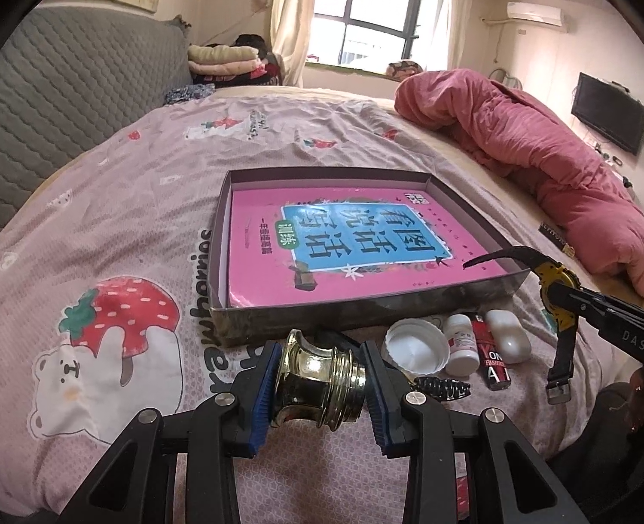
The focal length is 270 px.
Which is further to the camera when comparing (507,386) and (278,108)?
(278,108)

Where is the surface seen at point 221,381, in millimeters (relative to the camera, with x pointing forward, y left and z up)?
(144, 63, -73)

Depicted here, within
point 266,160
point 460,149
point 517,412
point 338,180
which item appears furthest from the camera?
point 460,149

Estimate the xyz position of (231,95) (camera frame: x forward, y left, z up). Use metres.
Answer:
(1.128, 0.465, 0.874)

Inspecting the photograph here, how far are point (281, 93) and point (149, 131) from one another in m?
0.905

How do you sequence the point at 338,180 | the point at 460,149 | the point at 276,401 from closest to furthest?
the point at 276,401 → the point at 338,180 → the point at 460,149

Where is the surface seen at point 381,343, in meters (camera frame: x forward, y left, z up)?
(0.187, -0.044, -0.060)

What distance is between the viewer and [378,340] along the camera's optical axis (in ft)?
0.614

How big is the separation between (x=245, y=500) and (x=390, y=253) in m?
0.237

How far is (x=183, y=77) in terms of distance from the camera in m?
1.170

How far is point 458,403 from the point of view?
0.149 meters

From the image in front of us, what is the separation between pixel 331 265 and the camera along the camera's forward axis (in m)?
0.233

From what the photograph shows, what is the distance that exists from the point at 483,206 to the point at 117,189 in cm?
60.4

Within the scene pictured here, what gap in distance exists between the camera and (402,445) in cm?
5.8

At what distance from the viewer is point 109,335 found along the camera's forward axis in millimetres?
145

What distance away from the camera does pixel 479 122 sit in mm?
679

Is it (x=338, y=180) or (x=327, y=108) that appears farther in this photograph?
(x=327, y=108)

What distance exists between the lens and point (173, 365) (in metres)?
0.143

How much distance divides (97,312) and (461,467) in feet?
0.956

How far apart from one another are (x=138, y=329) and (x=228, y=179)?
8.19 inches

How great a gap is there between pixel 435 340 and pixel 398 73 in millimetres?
3216

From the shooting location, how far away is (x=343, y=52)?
2706mm

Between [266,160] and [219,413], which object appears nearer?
[219,413]
